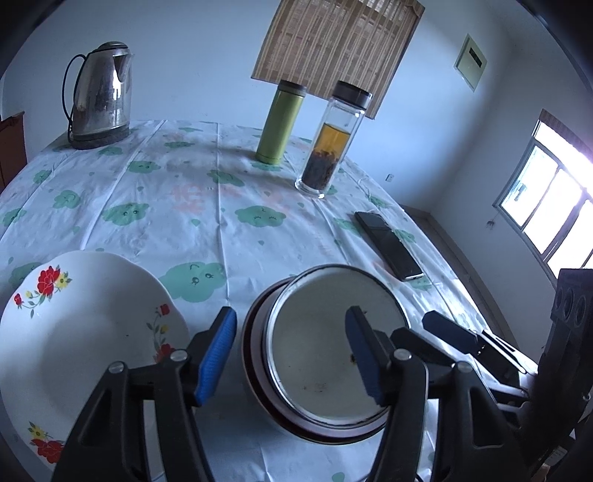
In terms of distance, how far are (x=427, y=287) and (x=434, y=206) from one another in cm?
328.3

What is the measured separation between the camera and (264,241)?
0.279m

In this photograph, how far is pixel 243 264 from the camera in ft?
0.784

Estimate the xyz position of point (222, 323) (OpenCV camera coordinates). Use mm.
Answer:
(-32, 33, 101)

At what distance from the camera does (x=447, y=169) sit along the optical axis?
7.793 feet

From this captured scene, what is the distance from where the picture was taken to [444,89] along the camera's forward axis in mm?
1523

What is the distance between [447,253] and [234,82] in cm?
299.0

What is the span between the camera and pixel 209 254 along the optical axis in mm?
233

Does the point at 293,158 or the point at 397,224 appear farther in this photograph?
the point at 293,158

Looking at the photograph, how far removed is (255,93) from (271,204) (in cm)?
152.2

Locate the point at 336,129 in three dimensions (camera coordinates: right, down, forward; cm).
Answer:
(7.7, -20.5, 33.0)

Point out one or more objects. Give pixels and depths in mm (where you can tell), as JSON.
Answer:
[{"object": "bowls", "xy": [334, 334], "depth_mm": 164}, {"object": "flowered plate", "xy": [85, 319]}]

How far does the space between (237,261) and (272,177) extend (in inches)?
9.07

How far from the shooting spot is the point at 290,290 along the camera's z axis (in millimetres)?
134

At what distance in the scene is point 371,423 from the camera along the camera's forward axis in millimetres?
99

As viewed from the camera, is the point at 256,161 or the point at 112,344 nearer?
the point at 112,344

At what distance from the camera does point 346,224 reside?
0.378 metres

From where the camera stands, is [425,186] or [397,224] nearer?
[397,224]
